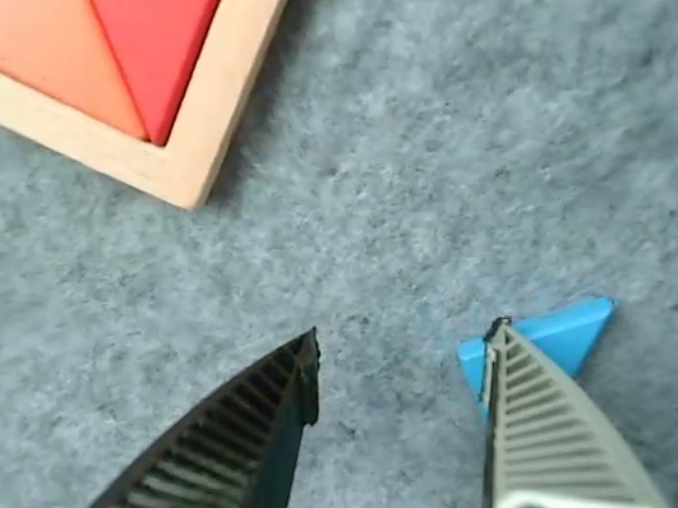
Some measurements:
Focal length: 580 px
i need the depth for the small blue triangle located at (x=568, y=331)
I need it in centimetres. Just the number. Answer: 12.2
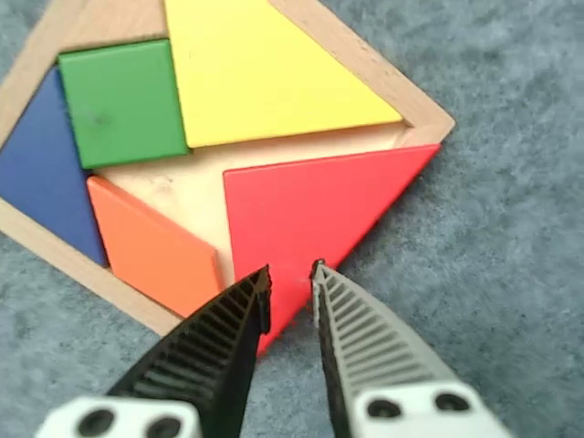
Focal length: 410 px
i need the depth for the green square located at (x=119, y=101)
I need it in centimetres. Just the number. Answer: 12.7
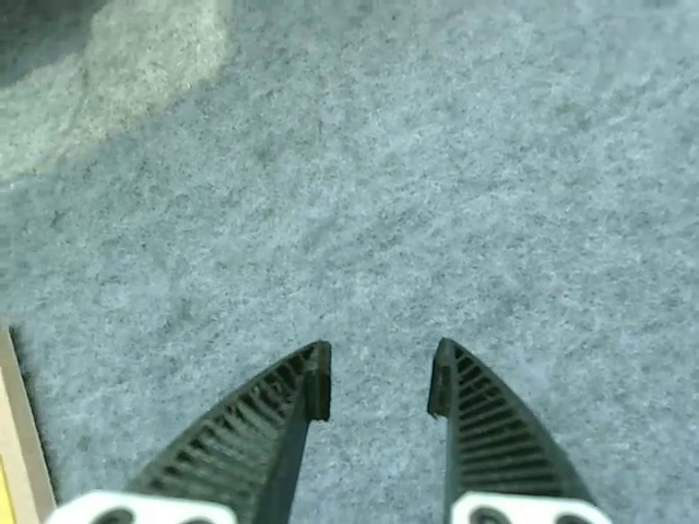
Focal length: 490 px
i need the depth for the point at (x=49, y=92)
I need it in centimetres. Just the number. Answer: 25.0
